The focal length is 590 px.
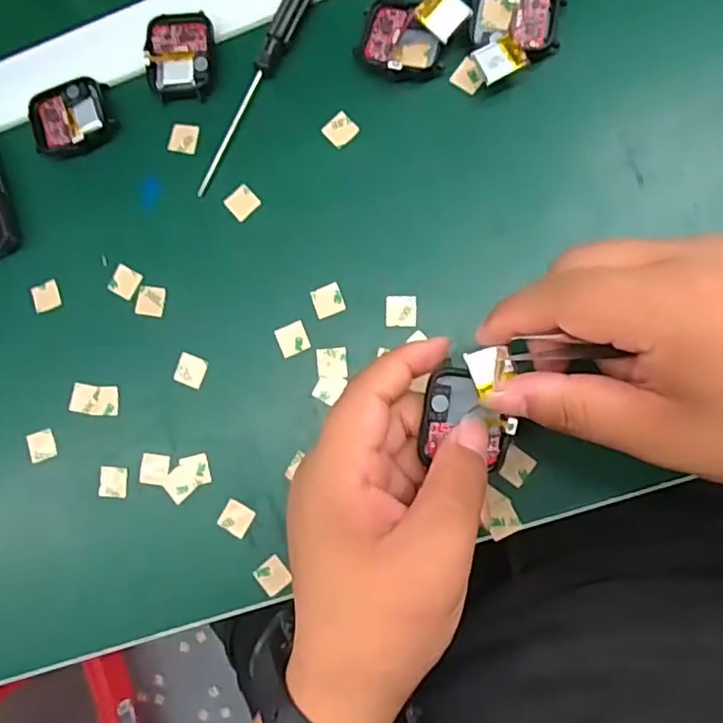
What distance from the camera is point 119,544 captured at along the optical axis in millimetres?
309

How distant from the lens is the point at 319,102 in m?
0.32

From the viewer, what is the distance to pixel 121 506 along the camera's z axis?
0.31m

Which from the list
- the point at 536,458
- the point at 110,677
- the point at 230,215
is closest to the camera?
the point at 536,458

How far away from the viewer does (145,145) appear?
32.8cm

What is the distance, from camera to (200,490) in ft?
1.00

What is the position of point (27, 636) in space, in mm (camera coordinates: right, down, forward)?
(-177, 146, 313)

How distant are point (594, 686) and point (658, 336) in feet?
0.48

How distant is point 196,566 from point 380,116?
25.2 centimetres

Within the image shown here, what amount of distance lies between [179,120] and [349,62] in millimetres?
99

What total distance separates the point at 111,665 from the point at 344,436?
0.90 m

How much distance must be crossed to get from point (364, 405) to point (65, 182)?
22.8cm

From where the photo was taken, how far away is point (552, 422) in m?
0.22

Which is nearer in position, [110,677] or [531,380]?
[531,380]

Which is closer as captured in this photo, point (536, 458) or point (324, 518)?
point (324, 518)

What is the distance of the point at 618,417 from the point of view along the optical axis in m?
0.21

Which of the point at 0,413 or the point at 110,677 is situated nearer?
the point at 0,413

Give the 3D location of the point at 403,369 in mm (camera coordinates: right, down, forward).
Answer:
(17, 3, 243)

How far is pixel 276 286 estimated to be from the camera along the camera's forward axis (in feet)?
1.02

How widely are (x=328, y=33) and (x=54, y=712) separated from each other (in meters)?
1.17

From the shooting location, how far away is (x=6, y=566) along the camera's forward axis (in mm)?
319

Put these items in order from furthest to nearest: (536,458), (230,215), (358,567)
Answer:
(230,215), (536,458), (358,567)

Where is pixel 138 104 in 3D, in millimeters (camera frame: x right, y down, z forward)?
(-124, -143, 329)
